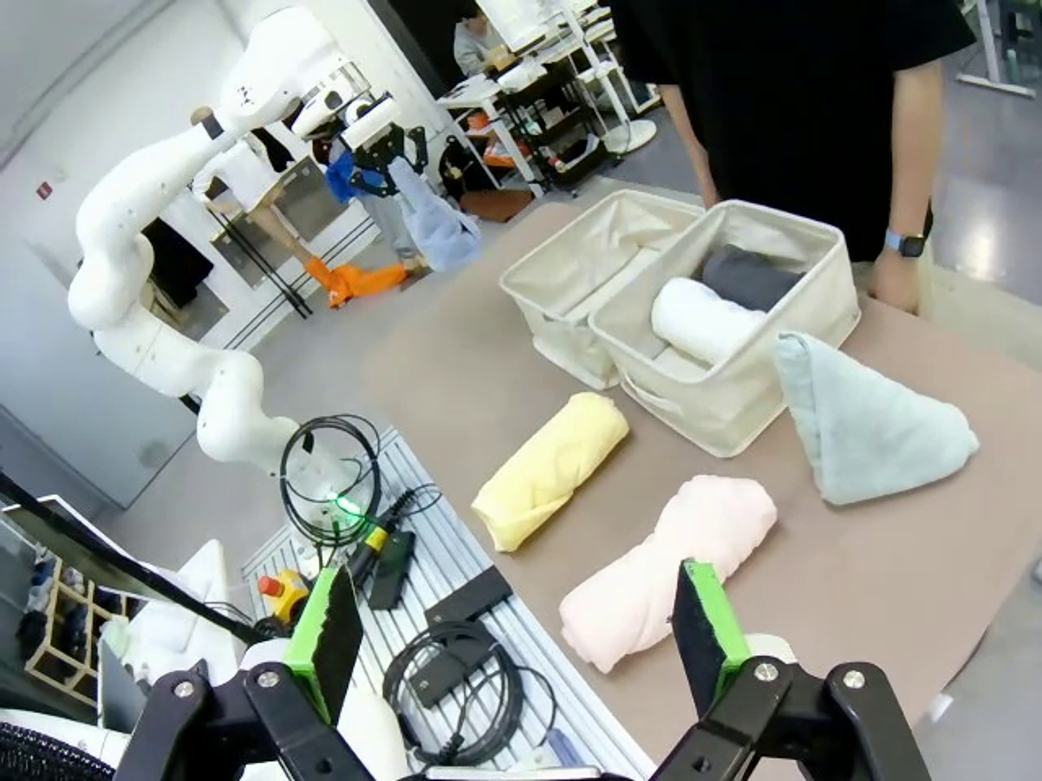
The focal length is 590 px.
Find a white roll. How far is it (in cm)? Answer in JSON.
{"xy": [704, 324], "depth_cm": 70.7}
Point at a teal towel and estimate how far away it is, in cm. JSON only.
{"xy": [876, 438], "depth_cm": 48.1}
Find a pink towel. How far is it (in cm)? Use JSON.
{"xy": [616, 614], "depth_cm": 53.2}
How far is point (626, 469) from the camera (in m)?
0.729
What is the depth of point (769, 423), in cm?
65.7
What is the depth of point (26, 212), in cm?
297.4
